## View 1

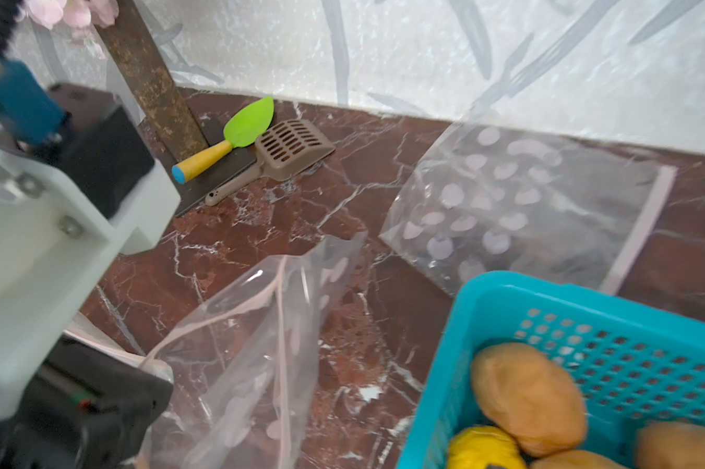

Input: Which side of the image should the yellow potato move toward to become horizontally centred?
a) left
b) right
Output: a) left
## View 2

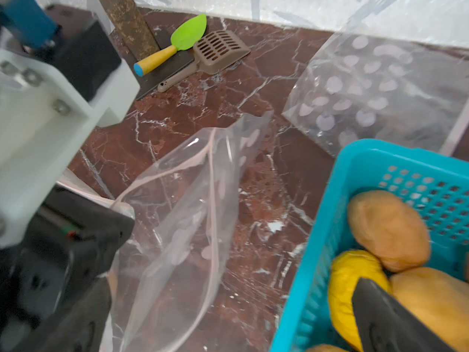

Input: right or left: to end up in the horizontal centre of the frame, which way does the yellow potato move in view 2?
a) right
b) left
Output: b) left
